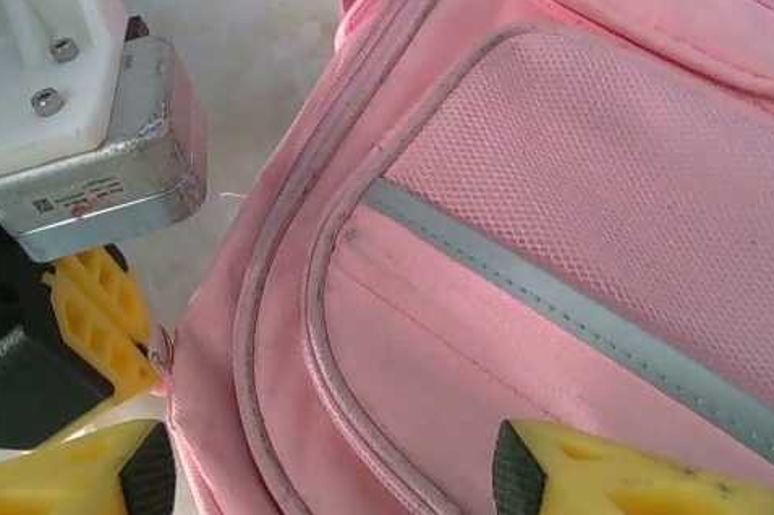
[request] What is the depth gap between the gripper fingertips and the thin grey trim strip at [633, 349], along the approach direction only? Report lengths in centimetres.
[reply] 5.6 cm
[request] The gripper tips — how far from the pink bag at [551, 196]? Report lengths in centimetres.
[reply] 10.6 cm
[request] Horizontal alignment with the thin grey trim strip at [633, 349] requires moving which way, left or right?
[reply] Right
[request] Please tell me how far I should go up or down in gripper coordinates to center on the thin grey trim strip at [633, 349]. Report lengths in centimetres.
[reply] Down by 2.5 cm
